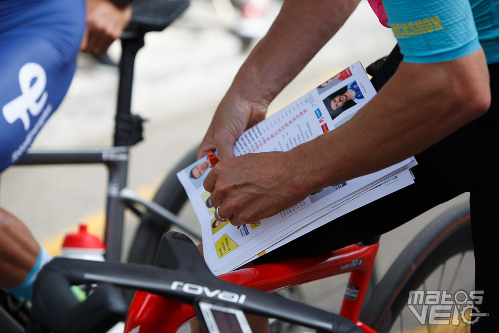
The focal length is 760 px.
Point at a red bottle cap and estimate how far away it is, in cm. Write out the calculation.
Location: (82, 240)
Opposite edges: (65, 238), (105, 246)
Size in pixels = sqrt((105 - 65)^2 + (246 - 238)^2) = 41 px
Physical size ≈ 6.5 cm
Distance from the camera = focal length * physical size / size in pixels = 760 * 6.5 / 41 = 120.5 cm
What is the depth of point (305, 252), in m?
0.88
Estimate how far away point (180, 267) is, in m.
0.71
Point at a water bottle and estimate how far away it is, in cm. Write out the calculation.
Location: (83, 245)
Opposite edges: (64, 241), (105, 251)
Size in pixels = sqrt((105 - 64)^2 + (251 - 241)^2) = 42 px
Physical size ≈ 6.7 cm
Distance from the camera = focal length * physical size / size in pixels = 760 * 6.7 / 42 = 121.2 cm
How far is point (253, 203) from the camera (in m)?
0.81
